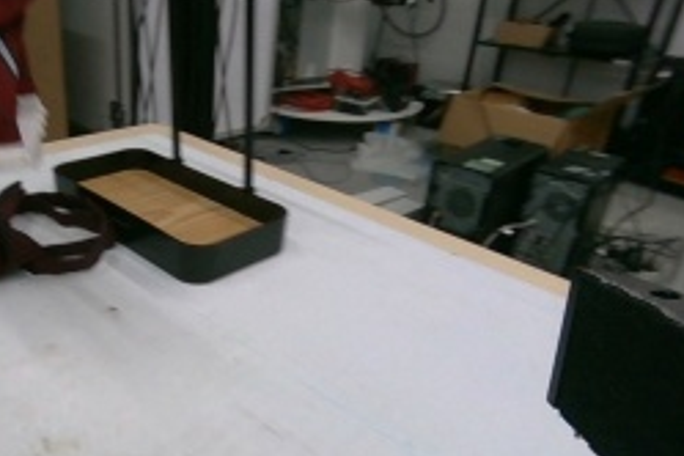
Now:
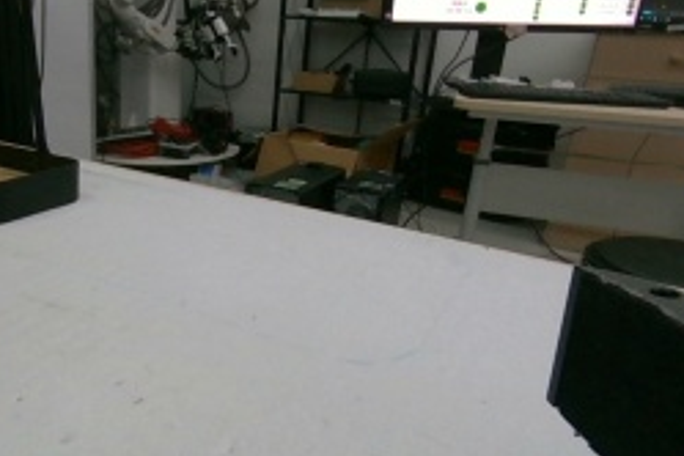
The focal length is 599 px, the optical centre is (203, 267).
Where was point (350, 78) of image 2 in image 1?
[567, 30]
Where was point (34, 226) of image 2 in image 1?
[240, 291]
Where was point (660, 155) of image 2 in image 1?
out of view
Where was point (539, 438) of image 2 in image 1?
out of view
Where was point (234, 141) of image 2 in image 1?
[418, 97]
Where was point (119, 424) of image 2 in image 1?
out of view
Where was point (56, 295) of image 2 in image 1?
[272, 411]
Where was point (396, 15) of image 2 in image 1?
out of view
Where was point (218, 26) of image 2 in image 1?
out of view
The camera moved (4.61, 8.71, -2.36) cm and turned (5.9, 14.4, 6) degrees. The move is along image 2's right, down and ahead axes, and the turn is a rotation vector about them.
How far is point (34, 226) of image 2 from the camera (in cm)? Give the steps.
Same point in image 1: (240, 291)
Lens distortion: small
Without the rotation = (240, 291) rotated by (-5.9, -14.4, -6) degrees = (94, 358)
Parallax in y = 358 - 226 = 132 px
Pixels from centre = 358 - 267 = 91 px
Depth = (focal length * move down - pixels from centre * move ahead) / parallax = (599 * 8.71 - 91 * (-2.36)) / 132 = (5217.29 - (-214.76)) / 132 = 5432.05 / 132 = 41.2 cm
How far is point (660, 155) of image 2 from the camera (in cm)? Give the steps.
Same point in image 1: out of view, so can't triangulate
Depth by eye: about 200.8 cm
